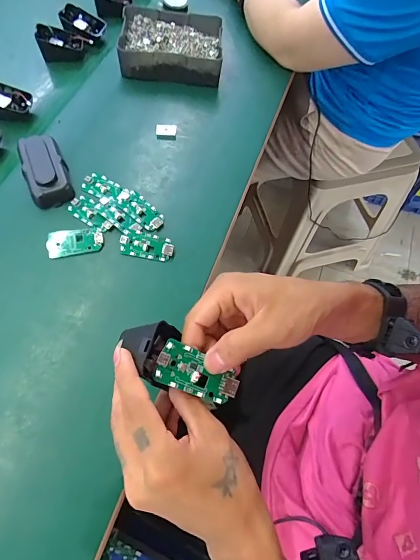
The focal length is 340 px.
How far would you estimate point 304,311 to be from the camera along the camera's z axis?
0.831ft

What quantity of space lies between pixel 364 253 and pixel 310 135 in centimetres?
57.7

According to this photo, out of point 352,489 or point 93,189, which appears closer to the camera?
point 352,489

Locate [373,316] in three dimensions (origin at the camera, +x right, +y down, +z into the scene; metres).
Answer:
(0.152, 0.034, 0.320)

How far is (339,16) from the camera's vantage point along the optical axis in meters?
0.493

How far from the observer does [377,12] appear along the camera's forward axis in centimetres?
47.2

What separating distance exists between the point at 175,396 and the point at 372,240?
1.034m

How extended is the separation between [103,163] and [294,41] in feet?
1.225

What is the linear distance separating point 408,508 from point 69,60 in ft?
2.502

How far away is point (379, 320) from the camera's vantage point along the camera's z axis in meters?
0.324

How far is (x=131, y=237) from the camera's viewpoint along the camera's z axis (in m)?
0.421

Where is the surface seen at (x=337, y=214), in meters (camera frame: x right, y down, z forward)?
(0.484, -0.247, 1.301)

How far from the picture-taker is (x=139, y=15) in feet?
1.856

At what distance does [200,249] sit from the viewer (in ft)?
1.422

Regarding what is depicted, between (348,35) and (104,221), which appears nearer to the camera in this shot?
(104,221)

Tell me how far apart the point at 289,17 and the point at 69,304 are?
0.552 metres

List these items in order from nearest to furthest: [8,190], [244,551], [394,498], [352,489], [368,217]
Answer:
[244,551] → [394,498] → [352,489] → [8,190] → [368,217]

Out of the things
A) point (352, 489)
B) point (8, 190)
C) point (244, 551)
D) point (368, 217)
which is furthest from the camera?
point (368, 217)

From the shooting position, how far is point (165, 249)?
421mm

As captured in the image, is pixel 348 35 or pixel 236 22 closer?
pixel 348 35

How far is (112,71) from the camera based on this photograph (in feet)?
1.847

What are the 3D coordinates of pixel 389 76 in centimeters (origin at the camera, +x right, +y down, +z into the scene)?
(30.0, -34.0, 57.4)

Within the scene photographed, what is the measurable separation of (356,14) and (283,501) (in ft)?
2.186
